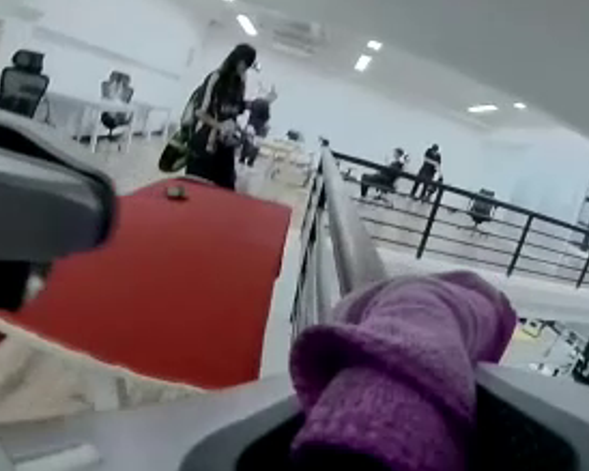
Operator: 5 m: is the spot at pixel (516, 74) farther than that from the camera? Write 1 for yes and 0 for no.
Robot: 0
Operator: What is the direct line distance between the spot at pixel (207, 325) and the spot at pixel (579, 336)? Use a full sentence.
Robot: distance from the spot at pixel (207, 325) to the spot at pixel (579, 336) is roughly 9.39 m
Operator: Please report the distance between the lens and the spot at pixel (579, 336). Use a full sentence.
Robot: The spot at pixel (579, 336) is at a depth of 6.02 m.
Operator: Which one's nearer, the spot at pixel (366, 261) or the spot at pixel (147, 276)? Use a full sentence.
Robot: The nearer to the camera, of the spot at pixel (366, 261) and the spot at pixel (147, 276), is the spot at pixel (366, 261).
